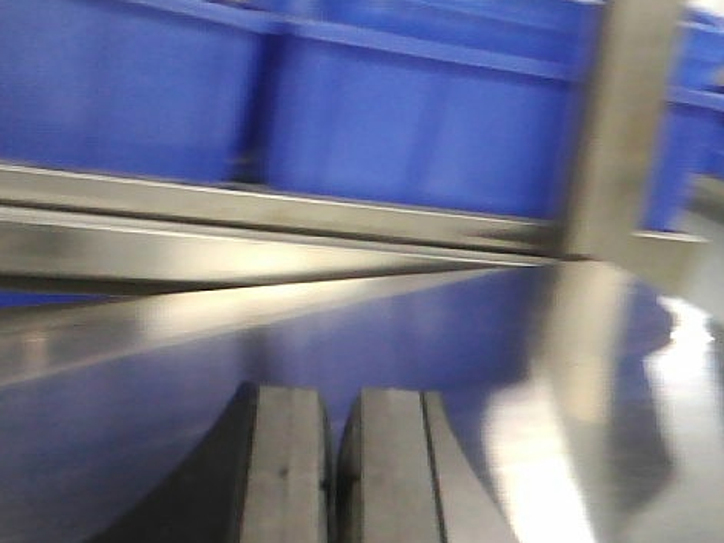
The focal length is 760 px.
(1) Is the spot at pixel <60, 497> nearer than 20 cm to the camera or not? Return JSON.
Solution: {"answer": false}
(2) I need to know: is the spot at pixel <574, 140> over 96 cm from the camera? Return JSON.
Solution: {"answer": false}
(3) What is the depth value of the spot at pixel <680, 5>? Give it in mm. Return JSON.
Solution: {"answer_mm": 671}
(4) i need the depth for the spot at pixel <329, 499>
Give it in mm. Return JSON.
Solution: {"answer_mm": 90}
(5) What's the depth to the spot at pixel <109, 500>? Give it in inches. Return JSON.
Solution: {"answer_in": 13.2}
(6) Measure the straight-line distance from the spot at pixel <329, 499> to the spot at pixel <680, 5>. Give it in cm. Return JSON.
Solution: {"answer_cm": 69.0}
